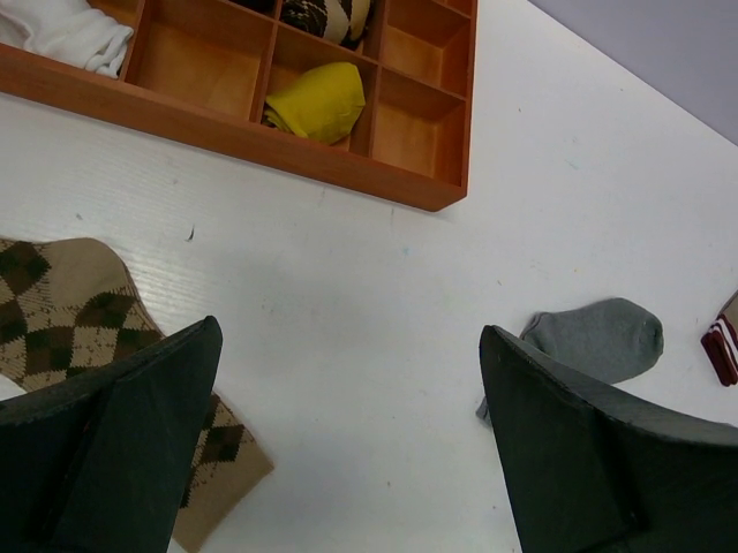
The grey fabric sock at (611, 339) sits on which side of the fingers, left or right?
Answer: right
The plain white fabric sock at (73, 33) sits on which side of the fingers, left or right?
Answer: left
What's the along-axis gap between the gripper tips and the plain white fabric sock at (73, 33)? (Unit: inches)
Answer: 7.7 inches
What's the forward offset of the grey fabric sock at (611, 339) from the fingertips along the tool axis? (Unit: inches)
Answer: 7.0 inches
